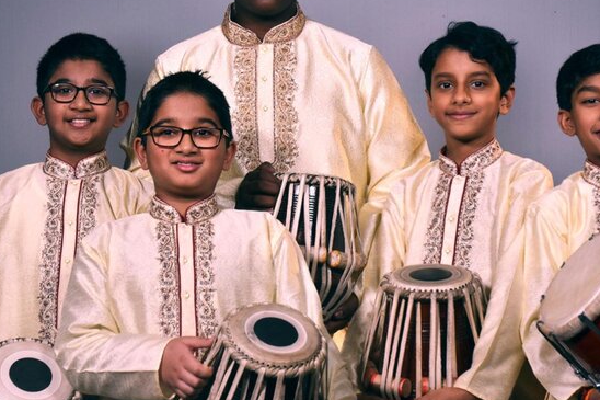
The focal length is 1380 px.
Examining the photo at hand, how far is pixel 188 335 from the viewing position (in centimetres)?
321

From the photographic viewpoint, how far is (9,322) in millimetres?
3750

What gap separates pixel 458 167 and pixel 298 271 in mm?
717

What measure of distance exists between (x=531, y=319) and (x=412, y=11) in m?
1.73

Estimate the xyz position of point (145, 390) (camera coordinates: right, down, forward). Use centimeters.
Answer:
(-35, 43, 309)

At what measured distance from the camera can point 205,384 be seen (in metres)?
2.95

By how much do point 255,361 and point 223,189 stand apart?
126 centimetres

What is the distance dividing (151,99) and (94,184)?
0.45m

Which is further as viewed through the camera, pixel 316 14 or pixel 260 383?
pixel 316 14

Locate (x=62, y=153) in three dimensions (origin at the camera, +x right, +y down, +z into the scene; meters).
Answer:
(-0.66, -0.13, 3.87)

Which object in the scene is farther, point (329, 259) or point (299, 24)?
point (299, 24)

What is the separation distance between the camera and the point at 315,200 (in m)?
3.56

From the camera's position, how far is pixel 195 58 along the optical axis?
4187 millimetres

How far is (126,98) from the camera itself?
502cm

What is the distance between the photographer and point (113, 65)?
395 centimetres

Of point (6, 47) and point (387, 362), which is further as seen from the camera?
point (6, 47)

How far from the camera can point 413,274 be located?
3.47 metres

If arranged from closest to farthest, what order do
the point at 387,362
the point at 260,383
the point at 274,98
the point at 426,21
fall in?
1. the point at 260,383
2. the point at 387,362
3. the point at 274,98
4. the point at 426,21

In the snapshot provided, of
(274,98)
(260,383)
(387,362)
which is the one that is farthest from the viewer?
(274,98)

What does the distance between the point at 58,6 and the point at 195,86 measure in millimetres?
1698

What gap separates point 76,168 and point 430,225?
999 millimetres

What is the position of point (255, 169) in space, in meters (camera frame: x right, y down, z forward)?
(-0.13, -0.09, 3.94)

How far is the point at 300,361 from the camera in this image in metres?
2.90
